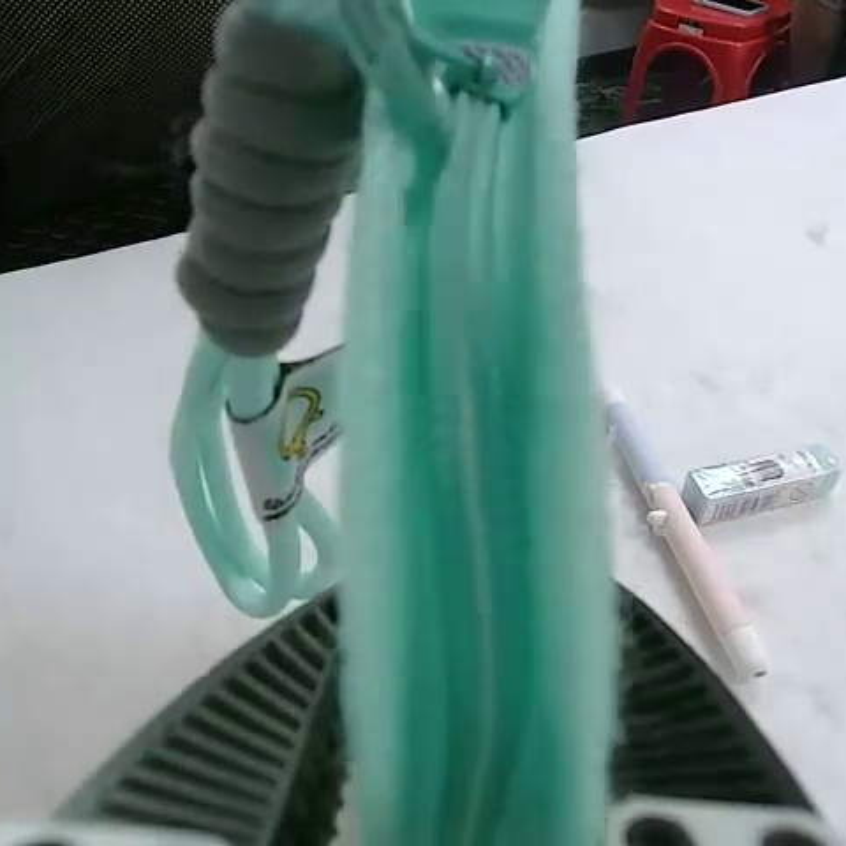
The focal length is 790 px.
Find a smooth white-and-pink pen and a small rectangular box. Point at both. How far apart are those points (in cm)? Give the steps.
Smooth white-and-pink pen: at (682, 538), depth ≈ 29.4 cm
Small rectangular box: at (762, 482), depth ≈ 30.5 cm
Difference in the image plane ≈ 3.9 cm
Depth difference = 30.5 - 29.4 = 1.1 cm
Distance = √(difference in the image plane² + depth difference²) = √(3.9² + 1.1²) = 4.1 cm
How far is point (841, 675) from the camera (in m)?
0.262
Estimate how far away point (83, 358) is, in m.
0.381
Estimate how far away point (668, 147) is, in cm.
53.8
